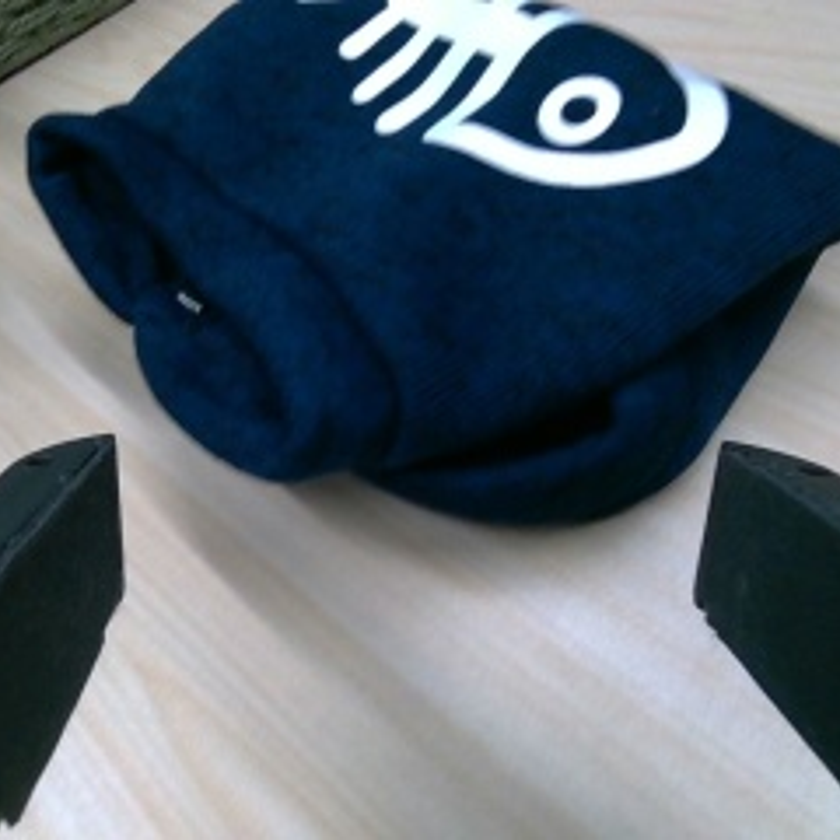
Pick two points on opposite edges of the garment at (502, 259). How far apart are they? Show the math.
Real span ≈ 21.4 cm
Edges: (30, 168), (783, 314)
Apparent span = √((783 − 30)² + (314 − 168)²) = 767 px
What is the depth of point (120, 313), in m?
0.214
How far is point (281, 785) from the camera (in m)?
0.160
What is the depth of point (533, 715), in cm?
15.8
